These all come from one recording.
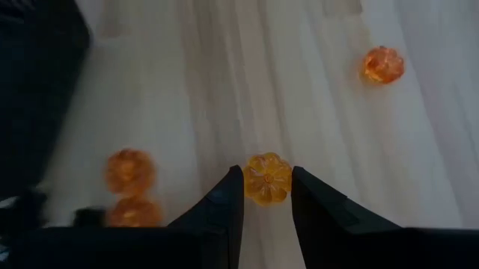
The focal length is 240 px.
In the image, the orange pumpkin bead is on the left.
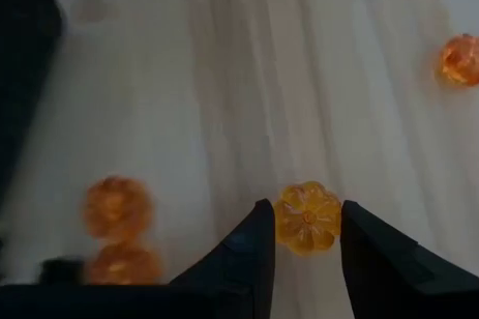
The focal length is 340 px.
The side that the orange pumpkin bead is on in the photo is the left.
